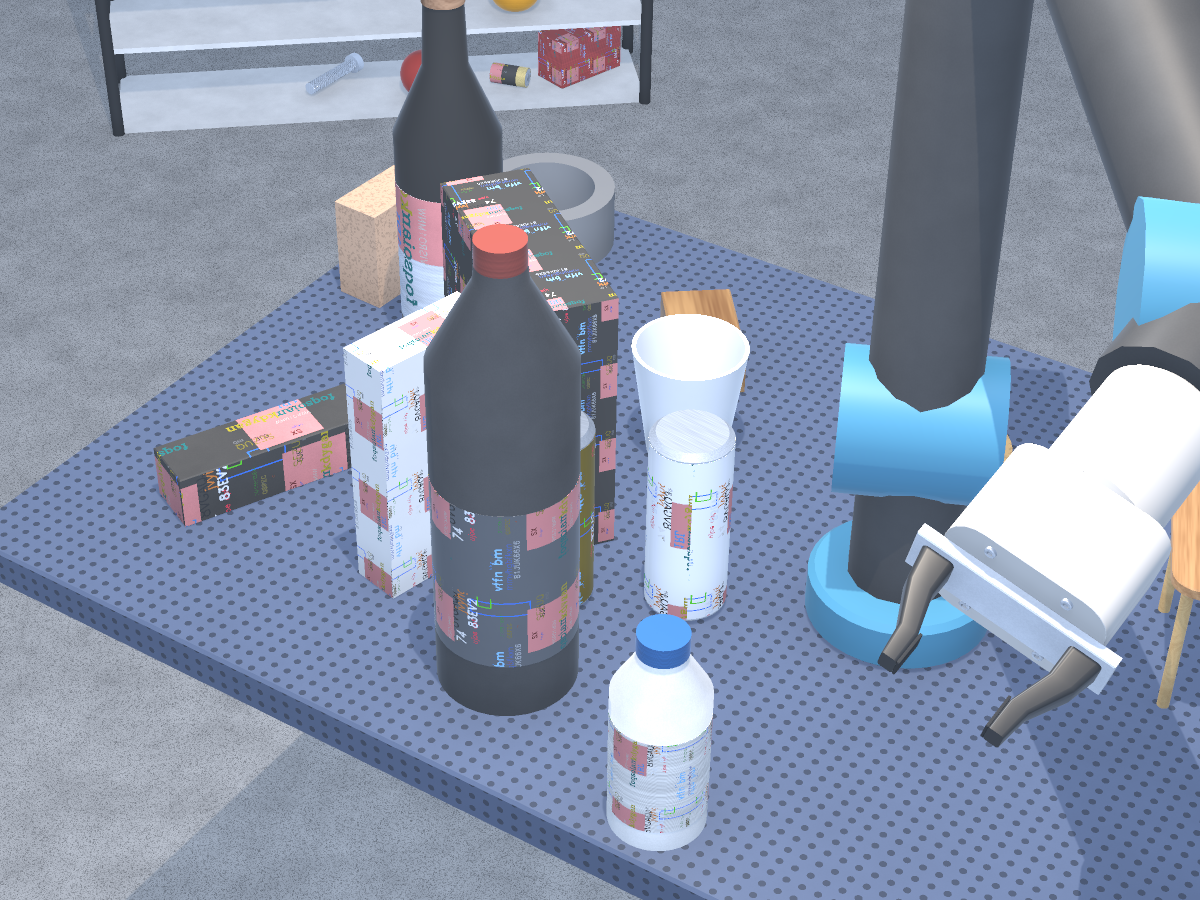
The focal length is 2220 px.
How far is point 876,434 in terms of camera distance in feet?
4.235

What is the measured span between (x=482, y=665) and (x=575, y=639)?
62mm

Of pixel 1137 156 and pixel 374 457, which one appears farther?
pixel 374 457

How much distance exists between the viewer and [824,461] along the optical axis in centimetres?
154.6

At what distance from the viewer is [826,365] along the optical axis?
5.376ft

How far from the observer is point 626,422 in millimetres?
1579

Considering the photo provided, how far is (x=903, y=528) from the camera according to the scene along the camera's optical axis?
133.8 centimetres

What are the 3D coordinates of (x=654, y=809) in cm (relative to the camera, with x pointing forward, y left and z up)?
(123.4, -3.0, -20.0)

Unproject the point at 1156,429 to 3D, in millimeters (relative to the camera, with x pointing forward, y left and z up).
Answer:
(866, -217, 8)

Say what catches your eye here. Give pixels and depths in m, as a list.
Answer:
- cup (688, 358): 1.551 m

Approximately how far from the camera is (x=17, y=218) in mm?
3307

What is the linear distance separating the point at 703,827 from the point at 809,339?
50.7cm

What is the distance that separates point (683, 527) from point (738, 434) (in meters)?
0.223

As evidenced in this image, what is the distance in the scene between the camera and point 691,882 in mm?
1236

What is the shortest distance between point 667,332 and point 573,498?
0.965 ft

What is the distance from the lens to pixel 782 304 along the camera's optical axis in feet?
5.588

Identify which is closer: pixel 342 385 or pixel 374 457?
pixel 374 457

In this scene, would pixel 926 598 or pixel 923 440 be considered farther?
pixel 923 440
